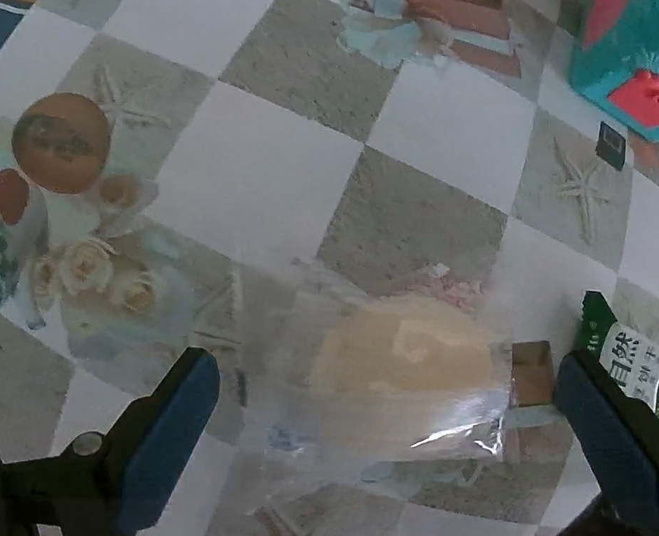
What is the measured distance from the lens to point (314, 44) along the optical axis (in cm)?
16.7

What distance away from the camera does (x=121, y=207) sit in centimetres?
14.8

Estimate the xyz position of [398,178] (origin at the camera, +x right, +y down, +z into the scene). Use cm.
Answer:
(2.6, -3.4, 16.4)

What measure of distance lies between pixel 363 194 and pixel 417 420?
8.5 cm

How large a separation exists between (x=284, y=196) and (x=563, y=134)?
0.133 metres

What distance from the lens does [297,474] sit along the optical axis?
0.473 feet

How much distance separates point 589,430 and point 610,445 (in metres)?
0.011

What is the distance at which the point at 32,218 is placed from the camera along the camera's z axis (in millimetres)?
142

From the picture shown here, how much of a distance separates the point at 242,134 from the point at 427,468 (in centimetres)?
14.4

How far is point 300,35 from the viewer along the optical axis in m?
0.167

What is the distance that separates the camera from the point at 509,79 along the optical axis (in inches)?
7.00

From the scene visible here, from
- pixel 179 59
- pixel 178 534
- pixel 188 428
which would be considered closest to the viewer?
pixel 188 428

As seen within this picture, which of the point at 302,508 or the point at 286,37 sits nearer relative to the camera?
the point at 302,508

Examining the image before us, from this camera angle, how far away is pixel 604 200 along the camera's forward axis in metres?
0.176

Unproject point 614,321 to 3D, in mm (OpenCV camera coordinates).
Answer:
(111, 23, 144)

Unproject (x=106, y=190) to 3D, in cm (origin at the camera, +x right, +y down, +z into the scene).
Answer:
(-8.5, -2.7, 14.8)

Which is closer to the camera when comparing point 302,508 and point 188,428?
point 188,428

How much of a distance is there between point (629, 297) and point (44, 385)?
0.254 meters

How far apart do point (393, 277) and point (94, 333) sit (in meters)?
0.112

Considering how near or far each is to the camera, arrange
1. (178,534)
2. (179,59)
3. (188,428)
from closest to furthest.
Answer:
1. (188,428)
2. (178,534)
3. (179,59)

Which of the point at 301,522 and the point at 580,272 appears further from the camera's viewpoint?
the point at 580,272

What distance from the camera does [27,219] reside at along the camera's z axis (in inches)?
5.58

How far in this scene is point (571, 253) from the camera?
6.67 inches
